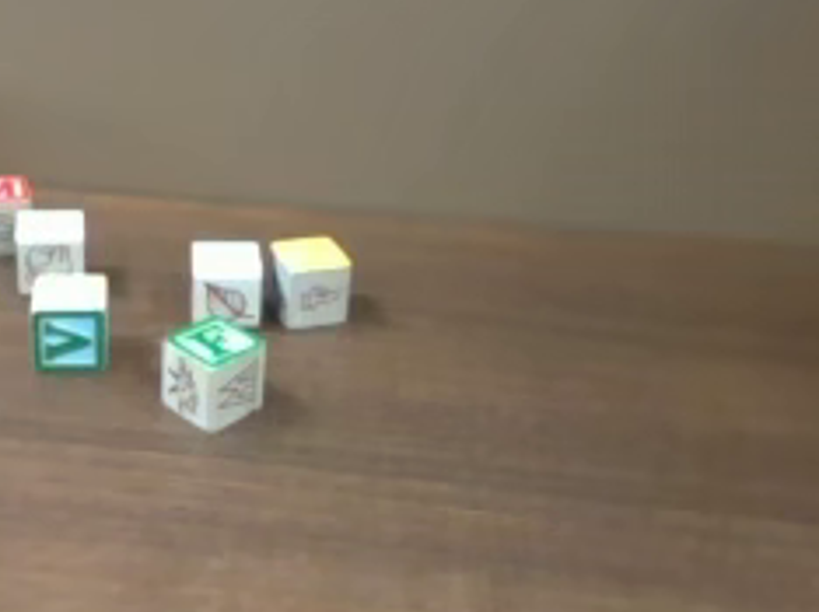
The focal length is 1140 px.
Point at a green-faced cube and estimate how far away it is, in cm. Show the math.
Location: (68, 295)
Edge pixels: (70, 274), (70, 368)
Span in the image = 368 - 274 = 94 px
True span: about 3.9 cm
Depth = focal length * true span / span in the image = 1140 * 3.9 / 94 = 47.3 cm
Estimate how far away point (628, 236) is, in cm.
63.5
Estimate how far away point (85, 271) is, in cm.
55.0
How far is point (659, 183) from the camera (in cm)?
63.5
